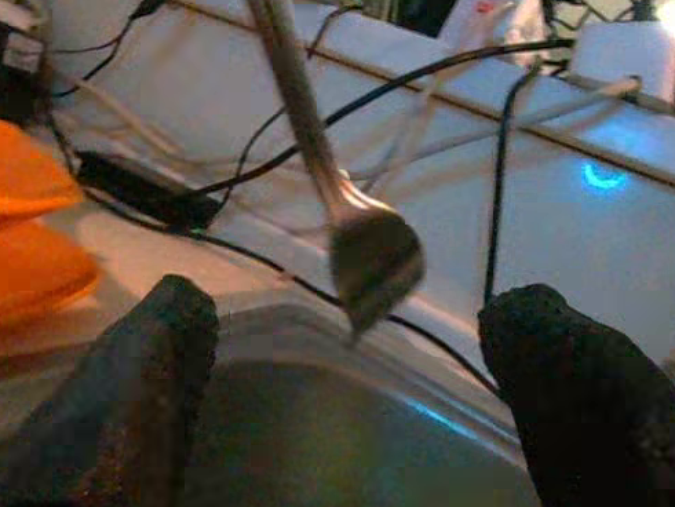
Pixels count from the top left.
The spot at pixel (156, 433) vs the spot at pixel (152, 108): is the first one nearer the camera?
yes

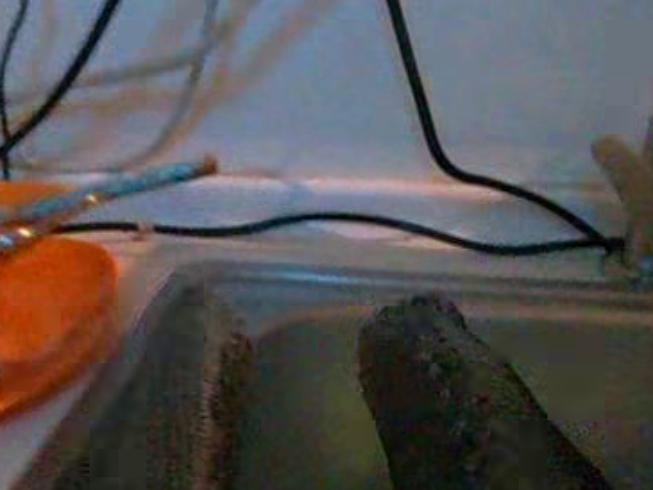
The spot at pixel (364, 281) vs the spot at pixel (396, 415): is the first one nearer the camera?
no

